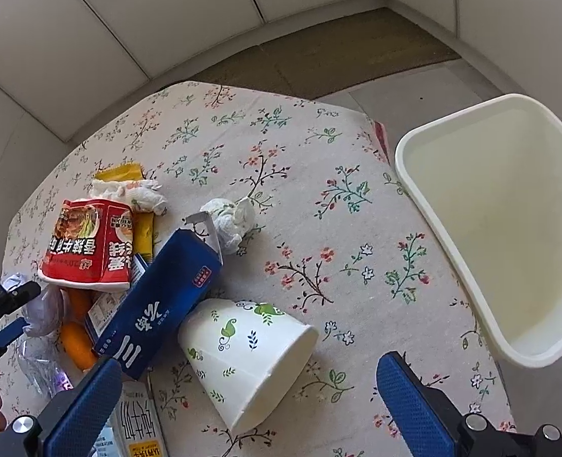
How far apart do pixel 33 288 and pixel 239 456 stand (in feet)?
0.807

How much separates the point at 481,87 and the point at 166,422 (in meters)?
0.873

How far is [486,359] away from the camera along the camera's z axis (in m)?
0.163

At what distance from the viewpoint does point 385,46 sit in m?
0.746

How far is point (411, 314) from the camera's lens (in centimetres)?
19.3

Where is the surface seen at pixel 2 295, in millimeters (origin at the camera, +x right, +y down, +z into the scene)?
(-225, 46, 174)

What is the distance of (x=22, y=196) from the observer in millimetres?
646

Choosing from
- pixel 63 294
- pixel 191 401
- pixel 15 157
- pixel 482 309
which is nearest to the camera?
pixel 482 309

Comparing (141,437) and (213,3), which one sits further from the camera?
(213,3)

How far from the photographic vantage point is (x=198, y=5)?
712 mm

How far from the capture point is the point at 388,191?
239mm

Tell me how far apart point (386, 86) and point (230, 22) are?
1.641 feet

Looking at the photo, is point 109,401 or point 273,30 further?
point 273,30

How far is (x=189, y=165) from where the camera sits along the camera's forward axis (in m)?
0.316

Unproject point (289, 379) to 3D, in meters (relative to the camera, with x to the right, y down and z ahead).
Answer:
(0.007, 0.094, 0.181)

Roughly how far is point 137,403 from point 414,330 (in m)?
0.214

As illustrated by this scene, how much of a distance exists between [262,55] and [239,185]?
2.517 ft

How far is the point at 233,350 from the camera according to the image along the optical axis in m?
0.179

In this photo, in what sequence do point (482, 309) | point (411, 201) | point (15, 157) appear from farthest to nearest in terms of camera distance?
point (15, 157) > point (411, 201) > point (482, 309)

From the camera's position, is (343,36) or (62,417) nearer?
(62,417)

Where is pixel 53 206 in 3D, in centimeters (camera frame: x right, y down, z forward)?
(-34.0, -4.5, 38.3)

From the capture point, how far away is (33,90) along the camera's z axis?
0.693 meters

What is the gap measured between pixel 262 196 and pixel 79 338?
0.727 feet
